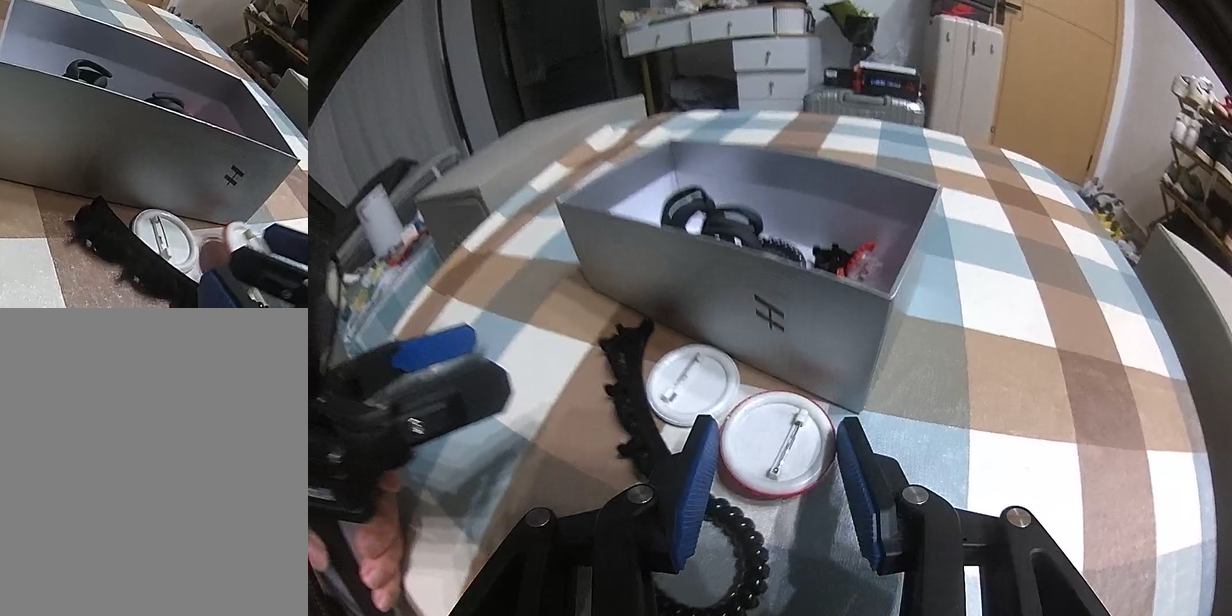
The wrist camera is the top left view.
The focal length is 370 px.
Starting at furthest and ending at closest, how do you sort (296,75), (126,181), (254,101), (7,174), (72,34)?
(296,75)
(254,101)
(72,34)
(126,181)
(7,174)

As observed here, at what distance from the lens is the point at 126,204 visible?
0.20m

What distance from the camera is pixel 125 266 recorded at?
0.553ft

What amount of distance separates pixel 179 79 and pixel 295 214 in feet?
0.52

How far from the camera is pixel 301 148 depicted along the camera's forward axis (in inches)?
17.87

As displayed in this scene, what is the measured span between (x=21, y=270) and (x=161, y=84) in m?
0.17

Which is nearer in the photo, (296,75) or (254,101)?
(254,101)

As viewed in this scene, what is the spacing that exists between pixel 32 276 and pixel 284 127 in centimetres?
42.1

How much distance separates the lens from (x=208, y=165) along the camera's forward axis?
198mm

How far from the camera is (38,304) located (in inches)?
5.25

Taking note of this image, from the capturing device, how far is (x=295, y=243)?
8.24 inches

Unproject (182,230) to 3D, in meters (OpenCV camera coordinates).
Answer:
(0.017, 0.044, 0.210)

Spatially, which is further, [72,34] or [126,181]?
[72,34]

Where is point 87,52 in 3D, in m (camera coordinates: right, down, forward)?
(-0.043, -0.069, 0.240)

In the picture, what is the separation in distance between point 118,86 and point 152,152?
0.10m

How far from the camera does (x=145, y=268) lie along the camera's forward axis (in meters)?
0.17

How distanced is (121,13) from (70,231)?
421 millimetres

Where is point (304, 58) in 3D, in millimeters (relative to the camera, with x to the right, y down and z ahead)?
(685, -409, 1483)

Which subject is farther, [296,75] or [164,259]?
[296,75]

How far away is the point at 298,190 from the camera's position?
35.0 cm

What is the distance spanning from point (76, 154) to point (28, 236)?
1.79 inches

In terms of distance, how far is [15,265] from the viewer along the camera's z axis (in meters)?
0.14

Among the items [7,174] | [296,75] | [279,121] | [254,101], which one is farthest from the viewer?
[296,75]
